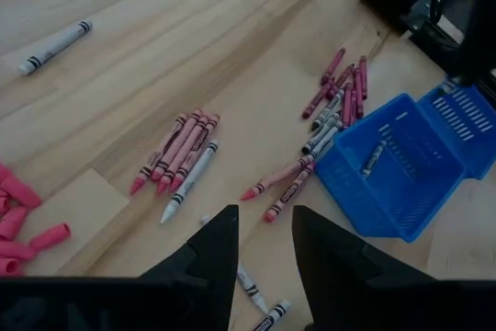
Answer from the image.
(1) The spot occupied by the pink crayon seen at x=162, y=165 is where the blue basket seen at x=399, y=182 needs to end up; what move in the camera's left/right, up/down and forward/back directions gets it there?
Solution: 0.260 meters to the left, 0.019 meters up, 0.109 meters back.
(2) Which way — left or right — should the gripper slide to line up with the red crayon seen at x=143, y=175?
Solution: Left.
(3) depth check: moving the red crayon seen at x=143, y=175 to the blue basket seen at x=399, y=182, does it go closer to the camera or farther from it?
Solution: Farther.
